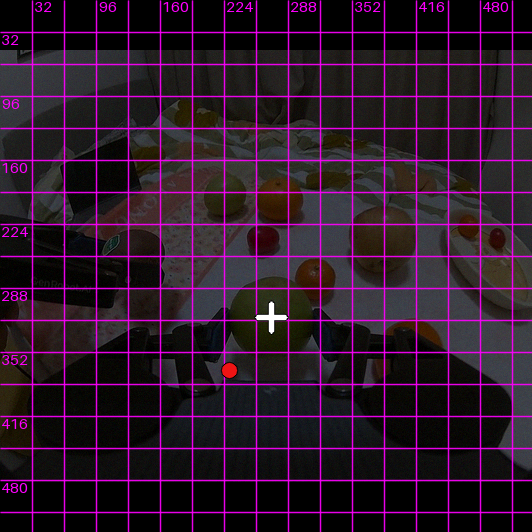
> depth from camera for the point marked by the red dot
17.5 centimeters
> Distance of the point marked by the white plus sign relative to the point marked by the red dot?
8.8 centimeters
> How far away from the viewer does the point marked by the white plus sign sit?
11.8 centimeters
